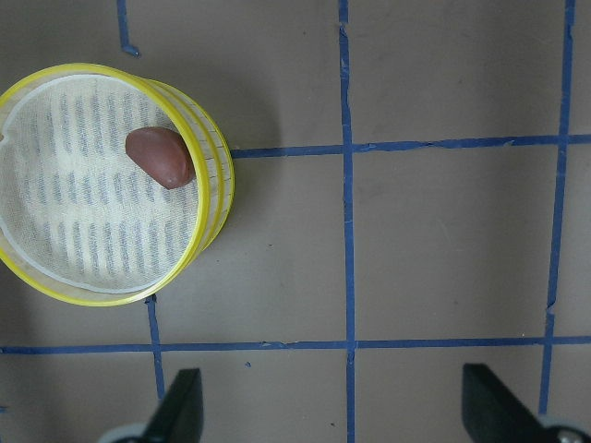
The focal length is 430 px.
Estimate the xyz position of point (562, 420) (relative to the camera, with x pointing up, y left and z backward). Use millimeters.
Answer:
(-247, -329, -529)

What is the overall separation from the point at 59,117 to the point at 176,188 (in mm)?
127

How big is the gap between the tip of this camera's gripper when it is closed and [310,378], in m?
0.40

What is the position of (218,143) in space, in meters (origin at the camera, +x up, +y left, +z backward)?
(0.083, 0.084, -0.456)

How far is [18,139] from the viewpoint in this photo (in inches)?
16.11

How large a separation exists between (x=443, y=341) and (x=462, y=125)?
254 mm

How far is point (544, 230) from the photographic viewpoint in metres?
0.49

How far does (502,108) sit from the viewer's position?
1.518 feet

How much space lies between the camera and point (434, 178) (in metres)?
0.48

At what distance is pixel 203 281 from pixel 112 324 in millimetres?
132

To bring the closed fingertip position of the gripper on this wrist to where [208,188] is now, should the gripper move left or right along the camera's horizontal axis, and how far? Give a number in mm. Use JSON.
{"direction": "left", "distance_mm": 91}

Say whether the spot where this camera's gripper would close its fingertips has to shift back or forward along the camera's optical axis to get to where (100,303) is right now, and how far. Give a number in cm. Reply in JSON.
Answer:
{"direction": "forward", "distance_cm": 24.0}

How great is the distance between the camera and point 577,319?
0.50 m

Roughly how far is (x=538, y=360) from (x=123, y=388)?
519 millimetres

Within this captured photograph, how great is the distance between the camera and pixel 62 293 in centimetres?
40.6

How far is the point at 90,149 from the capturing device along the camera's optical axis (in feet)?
1.35

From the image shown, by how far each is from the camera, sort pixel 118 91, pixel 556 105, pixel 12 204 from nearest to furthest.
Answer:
pixel 118 91 → pixel 12 204 → pixel 556 105

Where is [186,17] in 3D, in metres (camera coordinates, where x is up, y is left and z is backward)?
(0.222, 0.120, -0.467)

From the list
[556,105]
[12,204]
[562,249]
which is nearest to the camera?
[12,204]

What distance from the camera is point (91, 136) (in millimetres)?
409

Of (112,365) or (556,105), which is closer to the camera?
(556,105)

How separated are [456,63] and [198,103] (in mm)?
284

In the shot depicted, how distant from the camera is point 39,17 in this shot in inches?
18.68

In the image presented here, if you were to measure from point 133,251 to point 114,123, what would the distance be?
0.12m

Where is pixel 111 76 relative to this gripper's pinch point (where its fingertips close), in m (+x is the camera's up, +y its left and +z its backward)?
(0.182, 0.171, -0.206)

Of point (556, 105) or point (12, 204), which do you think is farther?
point (556, 105)

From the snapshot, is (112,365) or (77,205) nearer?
(77,205)
